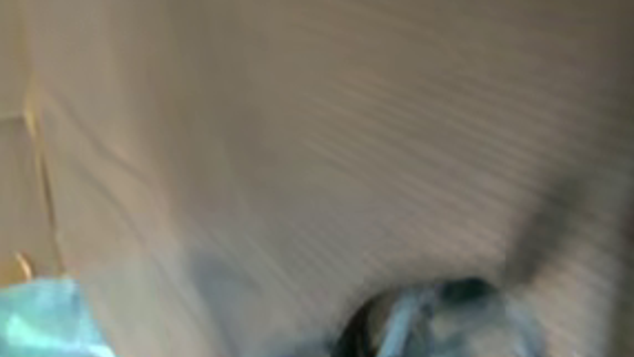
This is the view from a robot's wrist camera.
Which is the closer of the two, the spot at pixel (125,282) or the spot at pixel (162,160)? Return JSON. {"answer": "spot at pixel (162,160)"}
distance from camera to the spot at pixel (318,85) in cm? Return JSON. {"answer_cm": 25}
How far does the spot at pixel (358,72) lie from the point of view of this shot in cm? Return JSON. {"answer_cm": 23}
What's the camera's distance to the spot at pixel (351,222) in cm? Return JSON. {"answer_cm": 25}
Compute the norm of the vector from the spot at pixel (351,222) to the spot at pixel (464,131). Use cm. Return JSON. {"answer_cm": 7}
